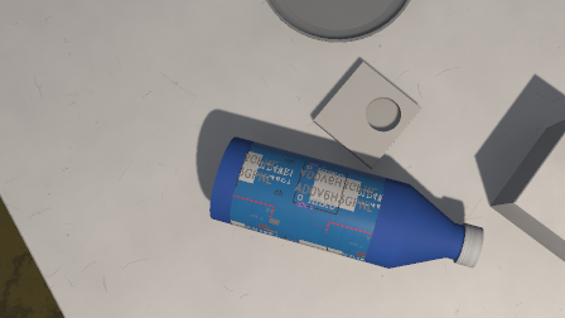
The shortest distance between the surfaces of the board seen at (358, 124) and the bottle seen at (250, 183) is 0.5 inches.
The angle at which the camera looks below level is 82 deg.
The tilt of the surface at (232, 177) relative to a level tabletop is 1 deg.
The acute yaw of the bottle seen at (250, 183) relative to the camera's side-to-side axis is 16 deg.
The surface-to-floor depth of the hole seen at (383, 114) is 0.3 inches.
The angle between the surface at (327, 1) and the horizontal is 0 deg.
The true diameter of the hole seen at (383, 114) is 1.1 inches.
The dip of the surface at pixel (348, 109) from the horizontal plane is 0 deg.
